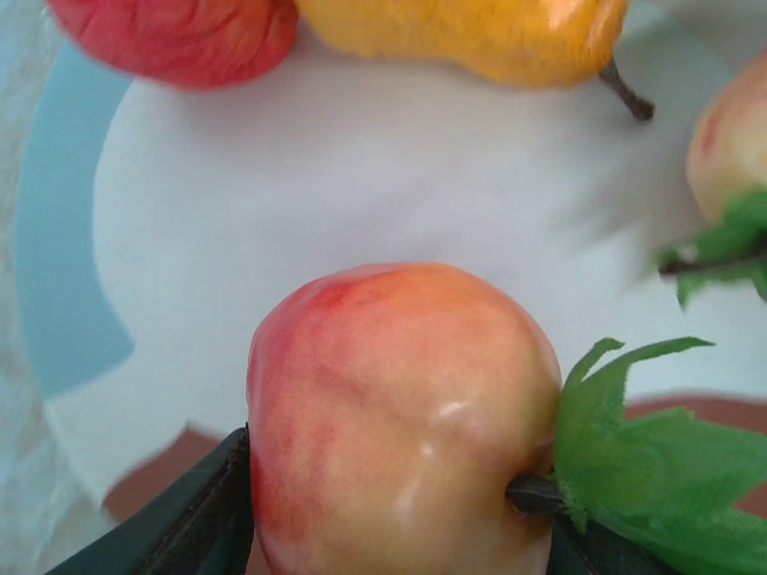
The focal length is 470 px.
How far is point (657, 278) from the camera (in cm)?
11.2
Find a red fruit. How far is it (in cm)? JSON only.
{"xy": [182, 42], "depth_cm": 10.7}
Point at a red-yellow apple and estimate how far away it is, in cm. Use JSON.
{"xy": [403, 382], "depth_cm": 7.2}
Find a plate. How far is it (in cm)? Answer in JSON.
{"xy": [176, 210], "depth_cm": 14.6}
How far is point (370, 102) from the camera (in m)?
0.137
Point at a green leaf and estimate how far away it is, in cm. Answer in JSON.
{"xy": [662, 476], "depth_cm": 5.7}
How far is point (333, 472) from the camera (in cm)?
7.0
